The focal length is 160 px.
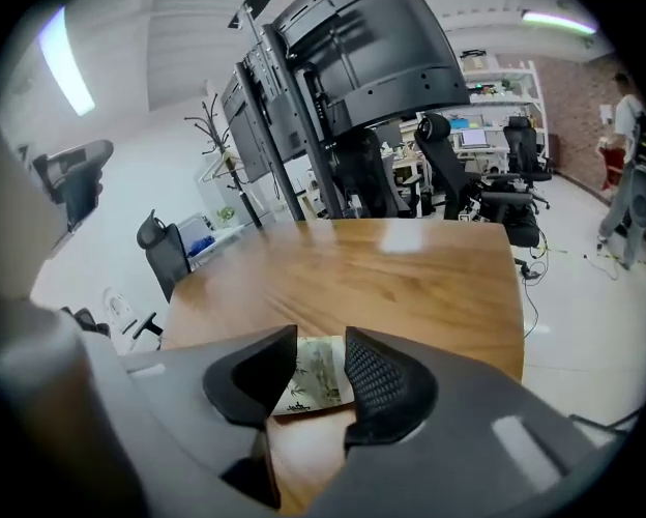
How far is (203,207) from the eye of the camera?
1.631 metres

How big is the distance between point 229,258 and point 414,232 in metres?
0.632

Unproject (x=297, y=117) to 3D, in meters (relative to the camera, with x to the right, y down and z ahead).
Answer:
(-0.074, -0.410, 0.356)

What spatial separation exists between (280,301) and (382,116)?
1.671 feet

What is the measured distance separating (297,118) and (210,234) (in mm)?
1071

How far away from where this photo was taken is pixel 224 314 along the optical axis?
26.5 cm

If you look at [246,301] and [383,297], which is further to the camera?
[246,301]

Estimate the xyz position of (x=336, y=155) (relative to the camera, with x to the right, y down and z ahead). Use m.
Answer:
(0.093, -0.688, 0.924)

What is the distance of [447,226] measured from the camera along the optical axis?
0.243 meters

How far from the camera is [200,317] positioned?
11.18 inches

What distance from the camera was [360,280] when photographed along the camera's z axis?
222 millimetres

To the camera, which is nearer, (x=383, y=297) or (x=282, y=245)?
(x=383, y=297)

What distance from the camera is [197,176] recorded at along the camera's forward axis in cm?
140.3

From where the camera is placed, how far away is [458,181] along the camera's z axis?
2.208ft

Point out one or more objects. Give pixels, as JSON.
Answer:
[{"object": "white cup", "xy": [316, 373]}]

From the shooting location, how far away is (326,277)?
25.7cm

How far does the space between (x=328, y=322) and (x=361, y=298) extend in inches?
2.01
